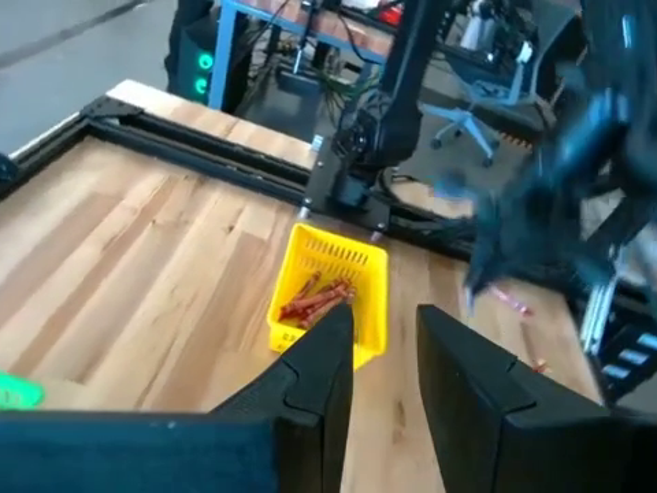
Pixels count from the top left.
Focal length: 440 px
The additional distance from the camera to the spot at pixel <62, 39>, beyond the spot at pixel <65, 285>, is 2.28m.
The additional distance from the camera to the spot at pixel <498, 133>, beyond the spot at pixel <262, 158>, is 2.83m.
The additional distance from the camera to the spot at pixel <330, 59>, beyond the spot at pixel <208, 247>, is 2.13m.
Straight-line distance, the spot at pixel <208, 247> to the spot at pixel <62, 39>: 2.90m.
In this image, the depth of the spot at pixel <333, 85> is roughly 2.59m.
